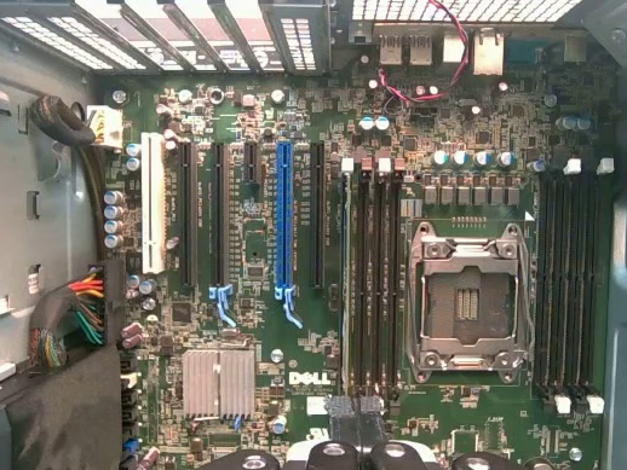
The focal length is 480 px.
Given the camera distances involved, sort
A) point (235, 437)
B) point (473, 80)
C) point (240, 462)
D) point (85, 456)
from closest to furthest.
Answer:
point (240, 462)
point (85, 456)
point (473, 80)
point (235, 437)

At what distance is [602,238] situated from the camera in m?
0.297

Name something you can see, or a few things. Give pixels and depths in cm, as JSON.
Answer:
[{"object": "CPU socket", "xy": [469, 301], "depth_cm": 30.3}]

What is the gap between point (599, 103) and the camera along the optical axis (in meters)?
0.292

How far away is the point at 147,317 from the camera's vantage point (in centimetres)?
31.5

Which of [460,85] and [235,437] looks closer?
[460,85]

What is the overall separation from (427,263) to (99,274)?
20.0cm

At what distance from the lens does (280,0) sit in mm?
190

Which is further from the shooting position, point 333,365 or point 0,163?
point 333,365

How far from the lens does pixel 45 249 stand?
0.862 ft

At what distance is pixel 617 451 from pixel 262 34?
12.81 inches

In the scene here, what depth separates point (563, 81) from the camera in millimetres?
293

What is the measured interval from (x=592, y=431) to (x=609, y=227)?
136 mm

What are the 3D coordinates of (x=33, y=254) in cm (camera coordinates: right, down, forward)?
(-14.7, 1.0, 25.4)

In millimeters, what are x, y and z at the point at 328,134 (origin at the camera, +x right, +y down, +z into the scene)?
(10, -64, 302)

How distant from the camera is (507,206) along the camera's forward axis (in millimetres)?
299

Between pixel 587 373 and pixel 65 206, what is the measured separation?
339 millimetres

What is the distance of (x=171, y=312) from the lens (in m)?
0.315
